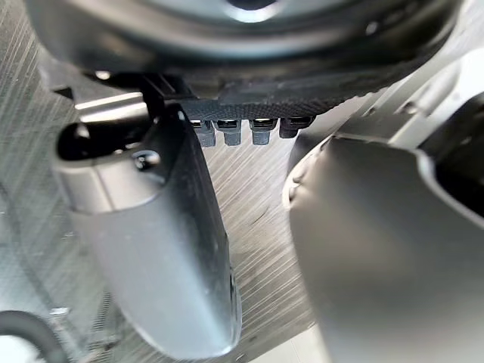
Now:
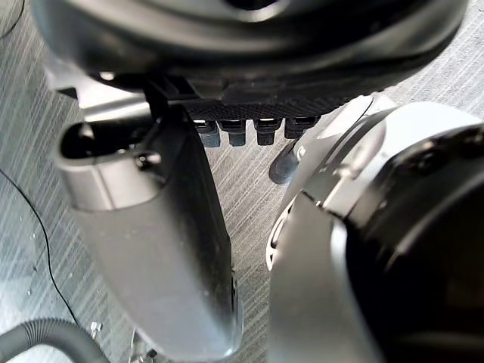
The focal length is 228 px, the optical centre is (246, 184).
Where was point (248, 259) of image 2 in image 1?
hidden
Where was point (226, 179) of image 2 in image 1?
hidden
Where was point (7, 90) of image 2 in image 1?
out of view
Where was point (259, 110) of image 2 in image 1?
on the gripper
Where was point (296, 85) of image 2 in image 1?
on the gripper
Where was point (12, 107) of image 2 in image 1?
out of view
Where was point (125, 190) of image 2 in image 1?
on the gripper
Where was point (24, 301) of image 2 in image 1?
out of view
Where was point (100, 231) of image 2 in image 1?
on the gripper
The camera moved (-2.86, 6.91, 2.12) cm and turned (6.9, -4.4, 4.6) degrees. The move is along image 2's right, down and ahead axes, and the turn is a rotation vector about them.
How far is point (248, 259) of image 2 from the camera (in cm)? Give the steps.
Same point in image 1: hidden, so can't triangulate
Depth by eye: about 66.0 cm
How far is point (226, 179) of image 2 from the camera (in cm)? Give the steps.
Same point in image 1: hidden, so can't triangulate
Depth by eye: about 63.4 cm
